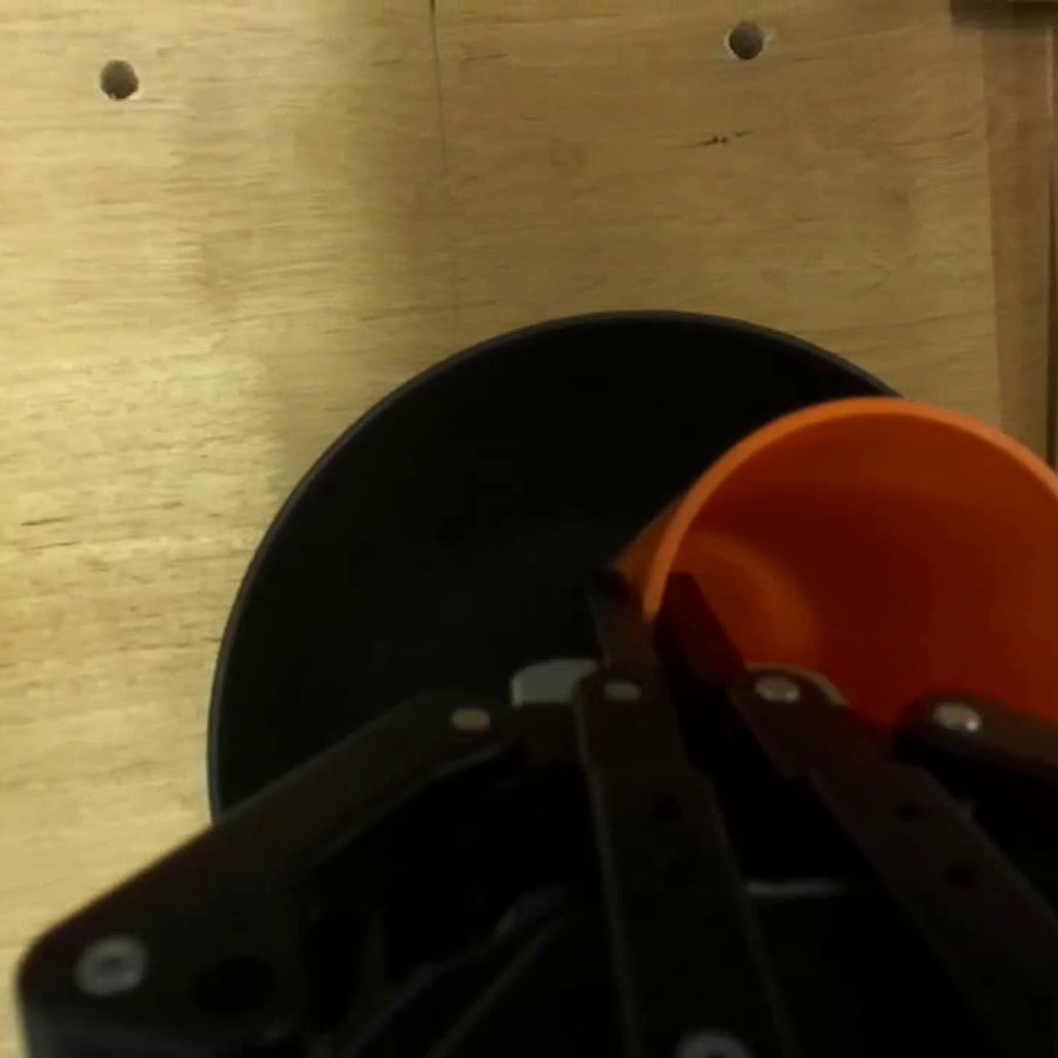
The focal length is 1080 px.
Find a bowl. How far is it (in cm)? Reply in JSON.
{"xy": [444, 516], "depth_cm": 24.7}
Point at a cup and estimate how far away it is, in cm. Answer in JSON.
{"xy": [920, 545], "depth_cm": 19.5}
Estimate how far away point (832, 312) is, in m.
0.28
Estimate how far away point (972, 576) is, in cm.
18.8
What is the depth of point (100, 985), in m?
0.08
